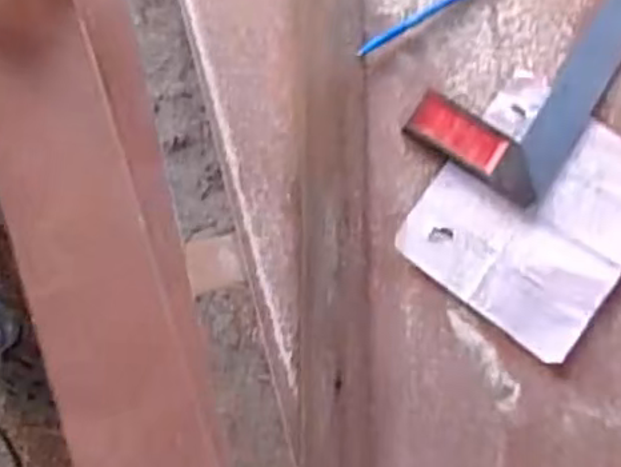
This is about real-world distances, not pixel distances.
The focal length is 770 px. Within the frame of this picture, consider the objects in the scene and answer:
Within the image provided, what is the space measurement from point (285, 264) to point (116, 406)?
17.1cm

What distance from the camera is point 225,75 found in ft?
2.13

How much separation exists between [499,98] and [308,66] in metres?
0.16

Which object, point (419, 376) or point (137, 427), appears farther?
point (419, 376)

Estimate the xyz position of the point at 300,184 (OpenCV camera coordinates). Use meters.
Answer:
(-0.011, -0.040, 0.634)

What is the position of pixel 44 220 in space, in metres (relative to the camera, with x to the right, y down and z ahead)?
(-0.196, -0.009, 0.547)

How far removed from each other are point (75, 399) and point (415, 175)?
1.059 feet

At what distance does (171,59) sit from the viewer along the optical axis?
1360 mm

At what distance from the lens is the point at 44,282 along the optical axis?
21.46 inches

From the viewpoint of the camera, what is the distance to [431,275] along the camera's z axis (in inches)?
25.24

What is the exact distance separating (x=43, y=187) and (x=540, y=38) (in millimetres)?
436

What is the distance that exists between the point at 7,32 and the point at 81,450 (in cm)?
31.8

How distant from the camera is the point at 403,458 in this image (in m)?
0.62

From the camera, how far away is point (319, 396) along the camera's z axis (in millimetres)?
610

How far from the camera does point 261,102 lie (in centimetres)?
65.1

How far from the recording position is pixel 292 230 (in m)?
0.63

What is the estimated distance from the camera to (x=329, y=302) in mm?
610

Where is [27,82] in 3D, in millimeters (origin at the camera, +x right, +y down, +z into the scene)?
(-215, -115, 557)

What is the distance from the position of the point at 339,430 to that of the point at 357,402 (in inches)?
1.01
